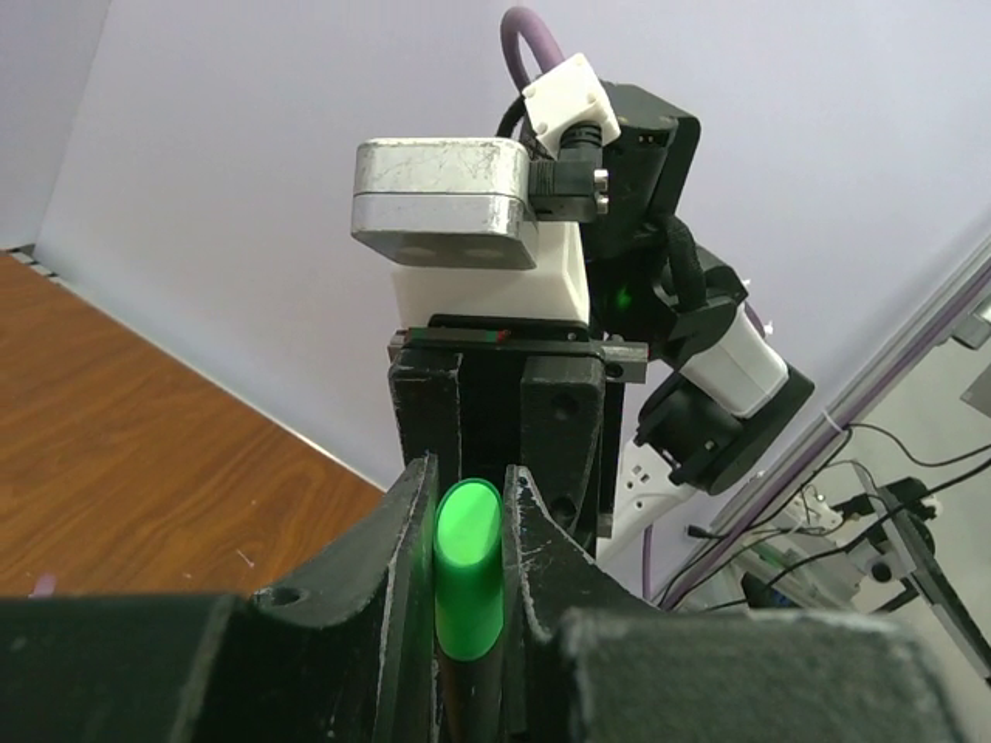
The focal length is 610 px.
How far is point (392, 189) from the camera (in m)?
0.134
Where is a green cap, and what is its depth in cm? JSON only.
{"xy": [469, 612], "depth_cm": 10.9}
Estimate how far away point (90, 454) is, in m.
0.591
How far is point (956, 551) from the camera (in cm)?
231.9
